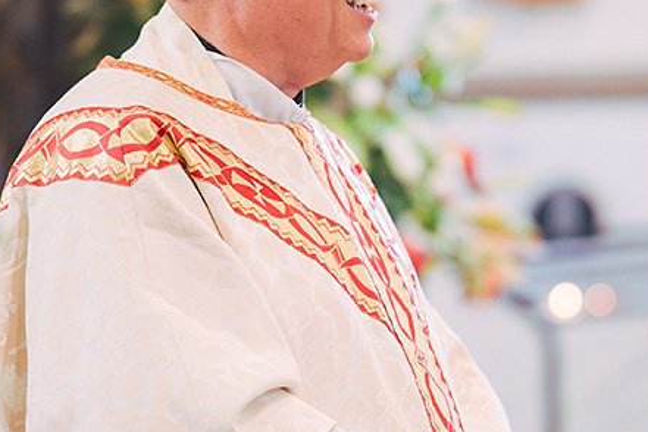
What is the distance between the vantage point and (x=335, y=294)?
3.14 metres

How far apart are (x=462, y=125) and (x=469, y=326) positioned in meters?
0.73

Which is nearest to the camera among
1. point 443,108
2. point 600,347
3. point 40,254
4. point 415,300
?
point 40,254

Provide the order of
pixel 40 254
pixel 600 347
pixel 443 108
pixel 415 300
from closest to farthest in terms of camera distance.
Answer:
1. pixel 40 254
2. pixel 415 300
3. pixel 443 108
4. pixel 600 347

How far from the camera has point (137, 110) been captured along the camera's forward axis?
311cm

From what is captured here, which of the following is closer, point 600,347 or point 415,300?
point 415,300

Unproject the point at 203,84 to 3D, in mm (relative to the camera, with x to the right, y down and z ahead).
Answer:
(-139, -151, 3294)

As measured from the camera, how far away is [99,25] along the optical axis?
6.30 m

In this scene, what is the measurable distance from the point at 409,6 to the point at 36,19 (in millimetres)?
3938

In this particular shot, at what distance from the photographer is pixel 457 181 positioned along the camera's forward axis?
6205mm

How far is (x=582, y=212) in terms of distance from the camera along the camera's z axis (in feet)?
32.5

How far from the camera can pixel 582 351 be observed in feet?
32.5

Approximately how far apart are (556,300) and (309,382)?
5.21 meters

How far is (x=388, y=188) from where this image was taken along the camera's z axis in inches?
226

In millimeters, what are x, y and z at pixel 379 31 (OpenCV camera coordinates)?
(112, -370, 5733)

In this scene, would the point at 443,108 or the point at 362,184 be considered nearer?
the point at 362,184

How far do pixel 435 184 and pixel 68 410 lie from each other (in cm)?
304

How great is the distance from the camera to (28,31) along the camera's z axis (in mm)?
6690

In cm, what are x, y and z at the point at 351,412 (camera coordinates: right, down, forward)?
(3, 21, 308)

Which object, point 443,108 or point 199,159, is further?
point 443,108

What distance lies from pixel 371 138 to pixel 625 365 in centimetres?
426

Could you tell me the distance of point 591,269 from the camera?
9.35 metres

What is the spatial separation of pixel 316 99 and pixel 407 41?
830mm
